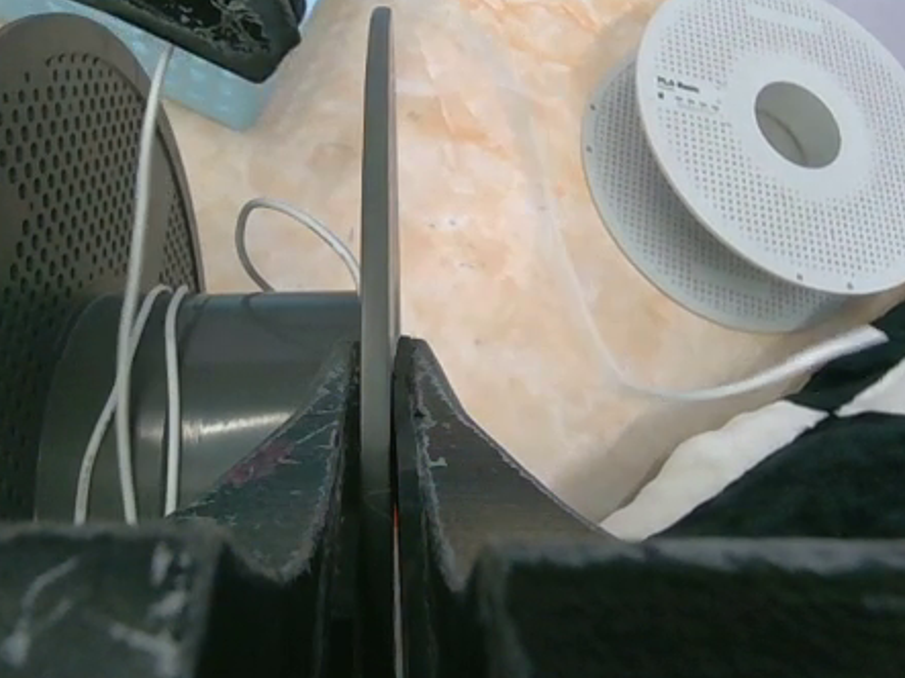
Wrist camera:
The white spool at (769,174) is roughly 0.18 m across.
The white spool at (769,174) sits 0.46 m from the camera.
